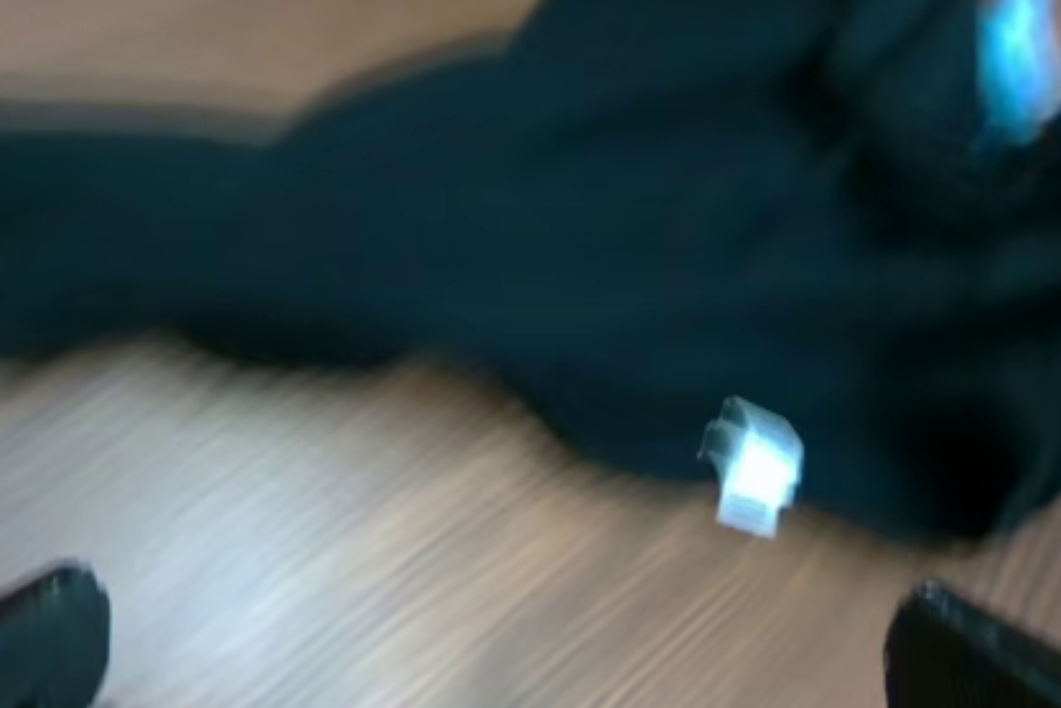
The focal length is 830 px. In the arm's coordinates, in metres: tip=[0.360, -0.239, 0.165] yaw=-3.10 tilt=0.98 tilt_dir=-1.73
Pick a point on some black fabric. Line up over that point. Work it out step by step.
Black fabric: at (680, 207)
Spot straight below the gripper: (329, 699)
Error right in the image ≈ 0.131 m
Error up in the image ≈ 0.201 m
Image right, in the arm's axes = (cos(yaw), sin(yaw)) = (cos(-3.10), sin(-3.10)) = (-0.999, -0.042)
Image up, in the arm's axes = (-sin(yaw), cos(yaw)) = (0.042, -0.999)
Move = error right × image right + error up × image up = 0.131 × (-0.999, -0.042) + 0.201 × (0.042, -0.999) = (-0.122, -0.206) m
Target = tip + move = (0.360, -0.239) + (-0.122, -0.206) = (0.238, -0.445) m
Distance to move = √((-0.122)² + (-0.206)²) = 0.239 m
Lined up before the move (within 0.02 m)? 0.239 ≥ 0.02, so no
